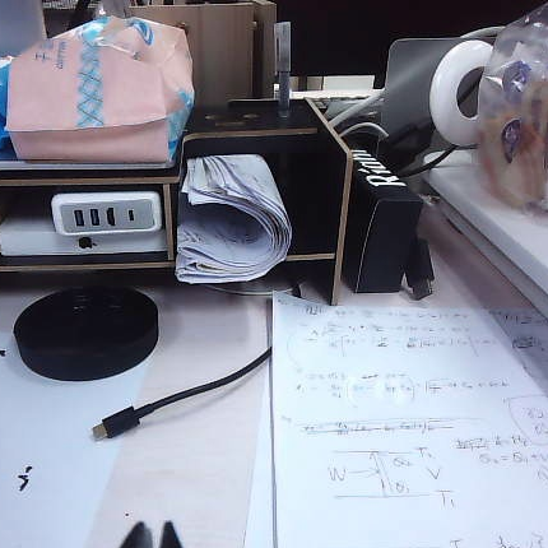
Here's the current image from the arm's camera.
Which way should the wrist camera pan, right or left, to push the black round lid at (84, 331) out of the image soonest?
Right.
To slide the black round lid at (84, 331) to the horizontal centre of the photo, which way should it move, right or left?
Right.
